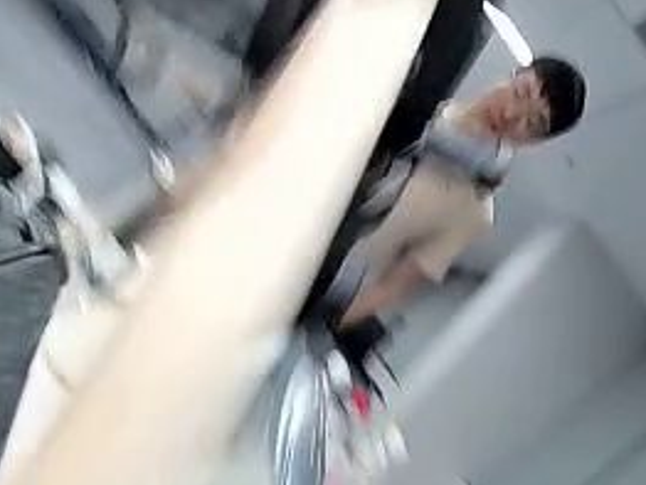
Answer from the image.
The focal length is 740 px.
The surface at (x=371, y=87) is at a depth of 0.180 metres.
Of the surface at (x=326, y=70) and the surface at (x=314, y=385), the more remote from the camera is the surface at (x=314, y=385).
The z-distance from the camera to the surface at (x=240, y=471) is 0.285 metres.
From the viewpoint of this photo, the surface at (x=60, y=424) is 0.145 metres away.
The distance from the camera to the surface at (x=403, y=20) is 0.190 metres.
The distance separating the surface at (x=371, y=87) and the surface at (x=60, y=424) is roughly 0.097 metres.
